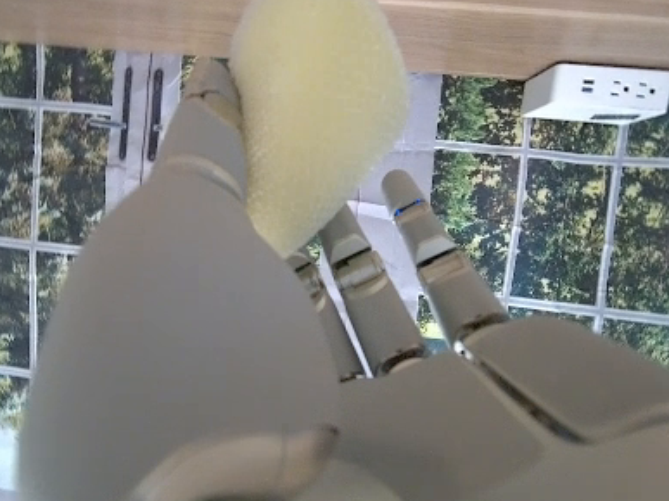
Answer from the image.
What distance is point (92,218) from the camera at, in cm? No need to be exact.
55 cm

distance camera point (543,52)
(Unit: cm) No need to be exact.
53 cm

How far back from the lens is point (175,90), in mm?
560 mm

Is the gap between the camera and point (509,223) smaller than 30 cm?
No

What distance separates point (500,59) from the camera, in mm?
547 mm

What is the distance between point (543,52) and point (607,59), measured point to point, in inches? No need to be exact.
3 in

